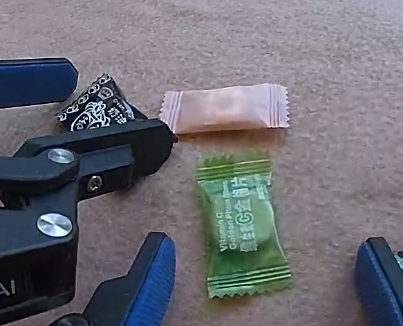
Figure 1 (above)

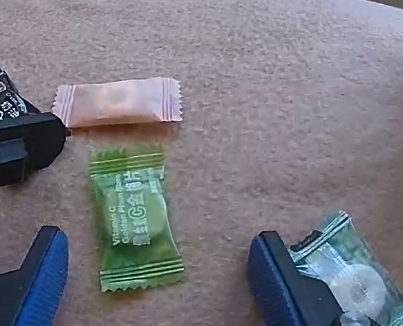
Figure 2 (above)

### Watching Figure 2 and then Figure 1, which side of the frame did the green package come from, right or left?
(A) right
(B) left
B

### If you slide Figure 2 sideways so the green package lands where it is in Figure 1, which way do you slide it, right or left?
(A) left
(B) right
B

